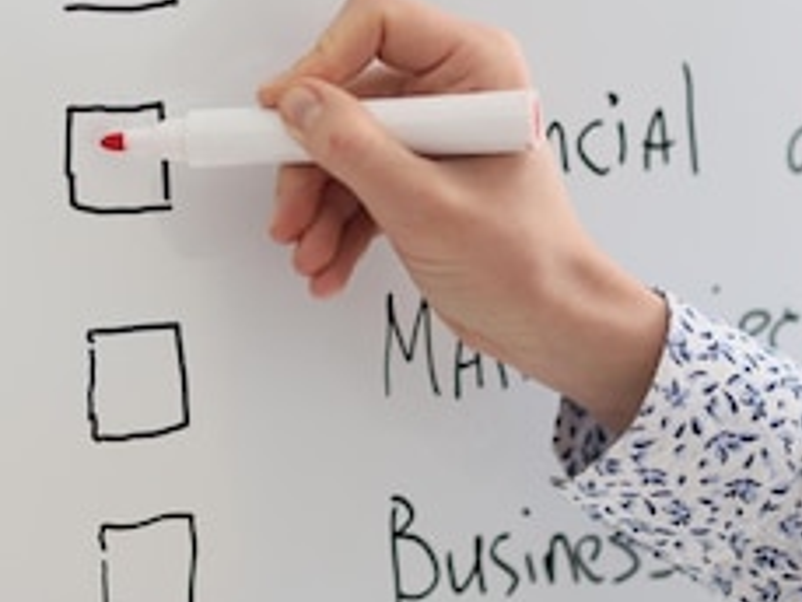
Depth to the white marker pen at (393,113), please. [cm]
97.0 cm or so.
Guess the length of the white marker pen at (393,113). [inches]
About 5.1 in, I think.
